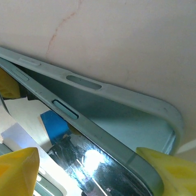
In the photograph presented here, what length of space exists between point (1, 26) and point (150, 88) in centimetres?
10.9

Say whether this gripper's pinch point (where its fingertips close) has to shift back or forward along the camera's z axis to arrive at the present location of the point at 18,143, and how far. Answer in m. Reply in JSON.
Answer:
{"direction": "forward", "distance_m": 0.135}

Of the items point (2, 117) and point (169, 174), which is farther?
point (2, 117)

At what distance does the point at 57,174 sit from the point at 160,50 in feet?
0.664

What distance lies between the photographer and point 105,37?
75mm

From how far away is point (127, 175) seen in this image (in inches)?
2.45

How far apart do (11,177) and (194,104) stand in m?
0.081

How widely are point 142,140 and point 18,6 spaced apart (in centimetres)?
10.5

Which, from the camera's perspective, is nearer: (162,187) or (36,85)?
(162,187)

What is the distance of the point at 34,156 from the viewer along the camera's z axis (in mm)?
85

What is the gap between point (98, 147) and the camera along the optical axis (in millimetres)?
66

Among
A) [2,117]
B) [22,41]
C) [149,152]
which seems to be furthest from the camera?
[2,117]

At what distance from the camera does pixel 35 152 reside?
0.087 metres

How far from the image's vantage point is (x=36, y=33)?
0.312 feet

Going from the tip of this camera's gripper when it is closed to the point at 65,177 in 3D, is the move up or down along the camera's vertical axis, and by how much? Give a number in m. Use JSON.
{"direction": "down", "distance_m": 0.066}

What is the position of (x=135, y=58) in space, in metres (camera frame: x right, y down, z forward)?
(0.017, -0.018, 0.074)

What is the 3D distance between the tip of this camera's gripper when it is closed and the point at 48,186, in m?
0.198

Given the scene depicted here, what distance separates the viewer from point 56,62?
10.0cm

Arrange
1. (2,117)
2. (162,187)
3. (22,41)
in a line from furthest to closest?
(2,117)
(22,41)
(162,187)

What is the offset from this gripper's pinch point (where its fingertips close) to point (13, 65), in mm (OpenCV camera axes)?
(-49, -55, 6)

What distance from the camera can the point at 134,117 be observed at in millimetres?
84

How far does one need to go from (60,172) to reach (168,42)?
19.2 cm

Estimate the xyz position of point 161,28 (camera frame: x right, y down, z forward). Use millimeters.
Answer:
(24, -26, 63)

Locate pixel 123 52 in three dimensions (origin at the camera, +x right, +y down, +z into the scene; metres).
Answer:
(0.011, -0.021, 0.075)

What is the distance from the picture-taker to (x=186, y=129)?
8.0cm

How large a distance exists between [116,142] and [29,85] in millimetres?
57
